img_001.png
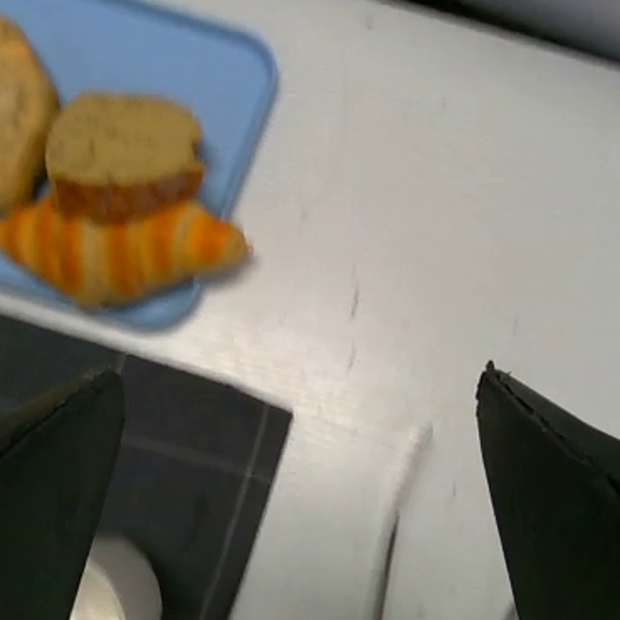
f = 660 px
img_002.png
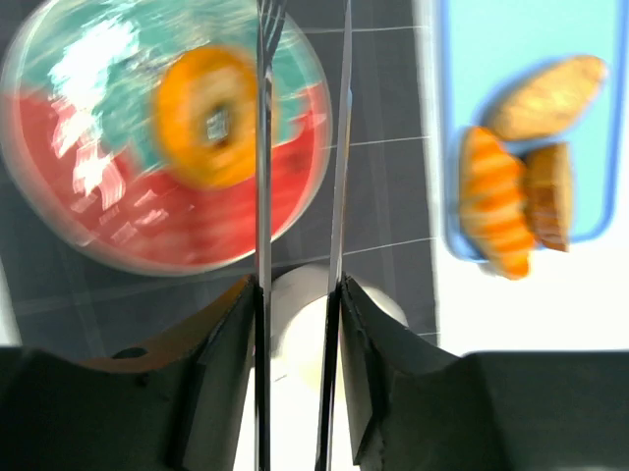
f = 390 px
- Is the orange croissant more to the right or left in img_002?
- Right
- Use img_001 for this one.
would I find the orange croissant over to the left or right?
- Left
